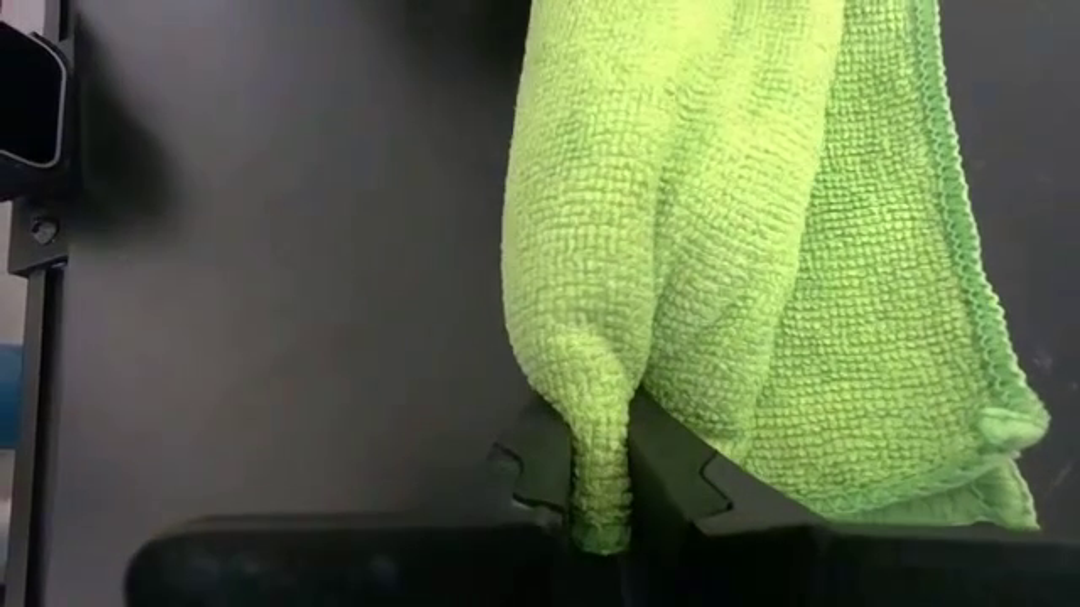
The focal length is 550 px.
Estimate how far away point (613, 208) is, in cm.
9.4
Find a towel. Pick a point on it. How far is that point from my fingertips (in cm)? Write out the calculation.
Where the fingertips would meet: pixel (593, 399), depth ≈ 10.9 cm
Towel: pixel (726, 220), depth ≈ 10.3 cm
Forward = object depth - fingertip depth = 10.3 - 10.9 = -0.6 cm
Right of the fingertips ≈ 2.4 cm
Down from the fingertips ≈ -3.5 cm
Straight-line distance = √(forward² + right² + down²) = √((-0.6)² + 2.4² + (-3.5)²) = 4.3 cm
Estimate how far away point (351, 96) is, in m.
0.142
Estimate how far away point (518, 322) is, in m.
0.094
